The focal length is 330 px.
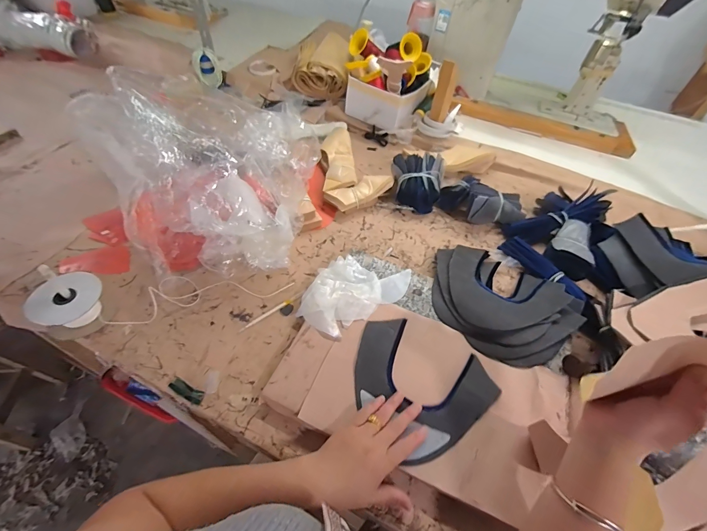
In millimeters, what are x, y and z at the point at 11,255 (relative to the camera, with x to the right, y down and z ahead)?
(-588, -17, 566)

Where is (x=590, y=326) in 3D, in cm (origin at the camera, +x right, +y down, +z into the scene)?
(40.6, 10.4, 56.5)

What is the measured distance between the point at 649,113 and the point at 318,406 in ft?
4.197

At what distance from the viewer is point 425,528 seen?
39.3 cm

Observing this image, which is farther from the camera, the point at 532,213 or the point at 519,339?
the point at 532,213

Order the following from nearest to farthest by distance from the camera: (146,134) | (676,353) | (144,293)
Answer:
(676,353) → (146,134) → (144,293)

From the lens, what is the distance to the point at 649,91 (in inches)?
69.96

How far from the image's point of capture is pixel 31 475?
977mm

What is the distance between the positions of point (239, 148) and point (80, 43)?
2.924 ft

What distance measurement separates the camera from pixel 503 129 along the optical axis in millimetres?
893

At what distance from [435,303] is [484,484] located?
25.5cm

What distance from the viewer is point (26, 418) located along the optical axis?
1025mm

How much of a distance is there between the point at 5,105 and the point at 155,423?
970mm

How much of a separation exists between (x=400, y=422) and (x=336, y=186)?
465 mm

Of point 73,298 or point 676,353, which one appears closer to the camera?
point 676,353

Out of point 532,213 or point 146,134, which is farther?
point 532,213

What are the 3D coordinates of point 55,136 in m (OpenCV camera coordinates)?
(-0.688, -0.296, 0.760)

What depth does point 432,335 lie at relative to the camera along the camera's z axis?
0.517 meters

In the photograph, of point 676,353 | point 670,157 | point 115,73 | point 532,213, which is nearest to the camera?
point 676,353

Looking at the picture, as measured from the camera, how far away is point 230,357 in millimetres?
500

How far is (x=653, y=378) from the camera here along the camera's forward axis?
0.319m

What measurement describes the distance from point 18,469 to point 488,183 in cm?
156.1

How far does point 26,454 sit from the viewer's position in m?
1.006
